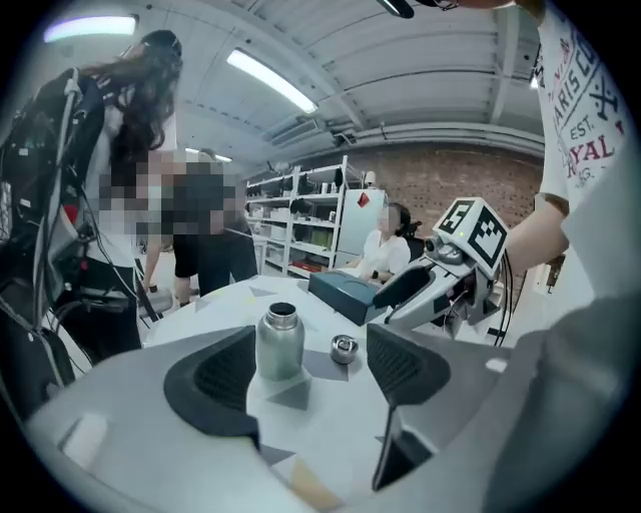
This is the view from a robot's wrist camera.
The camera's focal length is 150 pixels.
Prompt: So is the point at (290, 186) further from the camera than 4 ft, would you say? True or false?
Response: true

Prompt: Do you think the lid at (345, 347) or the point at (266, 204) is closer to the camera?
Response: the lid at (345, 347)

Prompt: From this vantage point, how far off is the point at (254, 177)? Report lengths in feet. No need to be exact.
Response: 13 ft

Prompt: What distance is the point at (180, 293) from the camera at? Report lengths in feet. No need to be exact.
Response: 3 ft

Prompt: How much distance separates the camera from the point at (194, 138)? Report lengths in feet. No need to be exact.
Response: 8 ft

